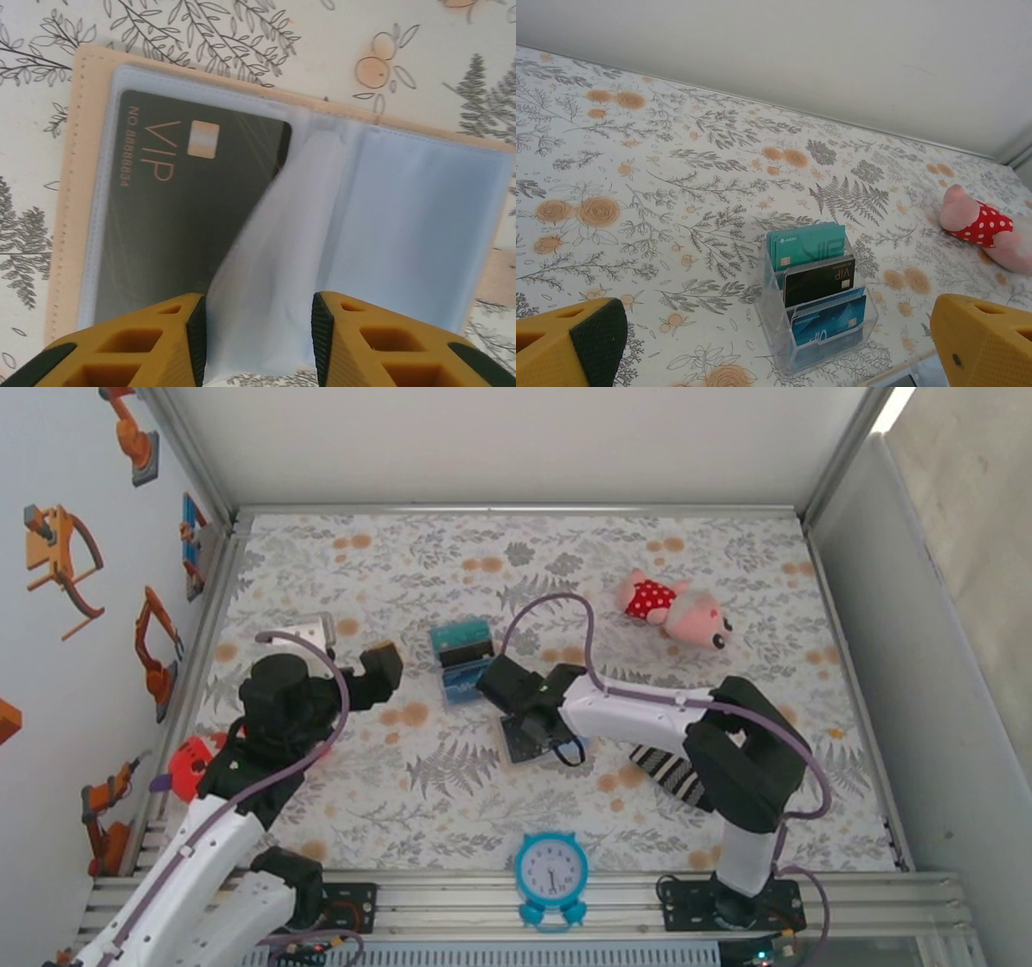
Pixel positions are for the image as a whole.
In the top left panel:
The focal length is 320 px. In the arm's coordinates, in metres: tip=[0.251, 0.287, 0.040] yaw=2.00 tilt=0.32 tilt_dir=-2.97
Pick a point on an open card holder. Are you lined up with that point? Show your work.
Open card holder: at (420, 219)
Spot straight below the gripper: (256, 286)
Offset right in the picture ≈ 0.062 m
Offset up in the picture ≈ 0.021 m
Picture right, in the arm's axes = (cos(yaw), sin(yaw)) = (cos(2.00), sin(2.00)) = (-0.416, 0.909)
Picture up, in the arm's axes = (-sin(yaw), cos(yaw)) = (-0.909, -0.416)
Move = offset right * picture right + offset up * picture up = 0.062 * (-0.416, 0.909) + 0.021 * (-0.909, -0.416) = (-0.045, 0.048) m
Target = tip + move = (0.251, 0.287) + (-0.045, 0.048) = (0.206, 0.335) m
Length of the move = sqrt((-0.045)^2 + 0.048^2) = 0.066 m
Lined up (within 0.02 m)? 0.066 >= 0.02, so no
